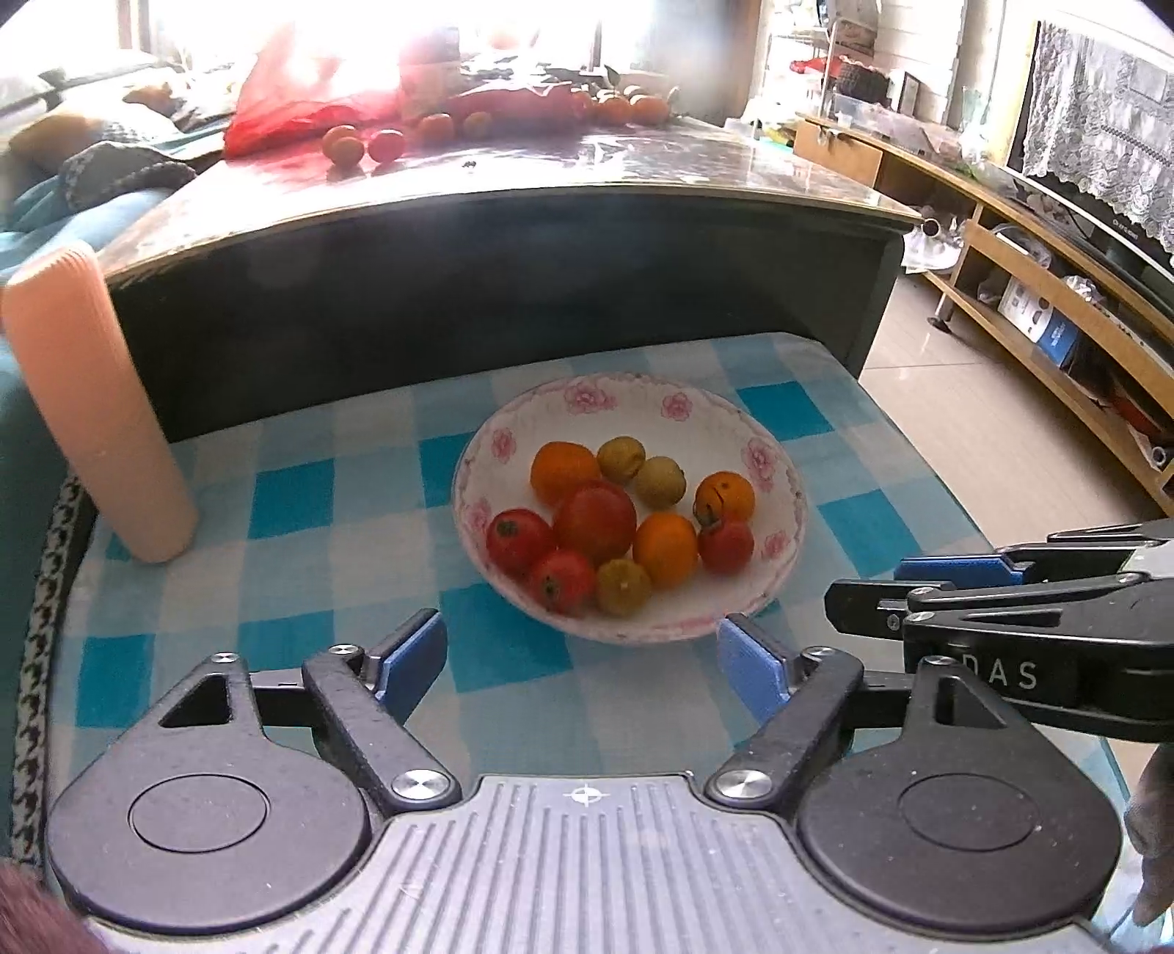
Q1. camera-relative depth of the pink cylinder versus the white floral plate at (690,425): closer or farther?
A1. closer

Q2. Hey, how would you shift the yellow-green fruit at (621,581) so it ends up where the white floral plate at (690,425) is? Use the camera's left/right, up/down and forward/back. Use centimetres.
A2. right by 4.8, up by 8.0 and forward by 8.9

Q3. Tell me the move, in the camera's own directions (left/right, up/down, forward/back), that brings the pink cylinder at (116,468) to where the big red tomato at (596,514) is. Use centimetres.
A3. right by 24.3, down by 2.2 and forward by 4.7

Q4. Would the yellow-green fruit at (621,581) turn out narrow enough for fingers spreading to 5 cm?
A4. Yep.

